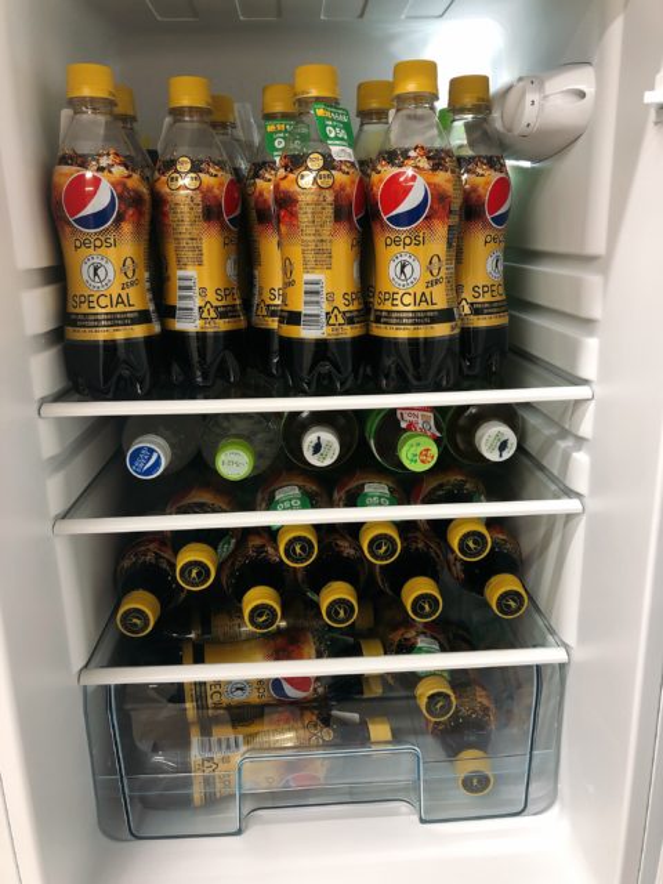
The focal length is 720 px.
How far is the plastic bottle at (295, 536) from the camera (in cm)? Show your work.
Edges: (294, 471), (294, 569)
True span ≈ 9.0 cm
Span in the image = 569 - 471 = 98 px
Distance = focal length * true span / span in the image = 720 * 9.0 / 98 = 66.1 cm
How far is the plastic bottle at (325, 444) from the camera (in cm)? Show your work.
Edges: (282, 439), (359, 439)
True span ≈ 7.2 cm
Span in the image = 359 - 282 = 77 px
Distance = focal length * true span / span in the image = 720 * 7.2 / 77 = 67.3 cm
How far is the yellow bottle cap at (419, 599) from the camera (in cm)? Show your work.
Edges: (421, 576), (421, 623)
True span ≈ 3.8 cm
Span in the image = 623 - 576 = 47 px
Distance = focal length * true span / span in the image = 720 * 3.8 / 47 = 58.2 cm
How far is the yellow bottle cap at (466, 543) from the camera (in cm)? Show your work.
Edges: (446, 540), (491, 540)
True span ≈ 3.5 cm
Span in the image = 491 - 446 = 45 px
Distance = focal length * true span / span in the image = 720 * 3.5 / 45 = 56.0 cm
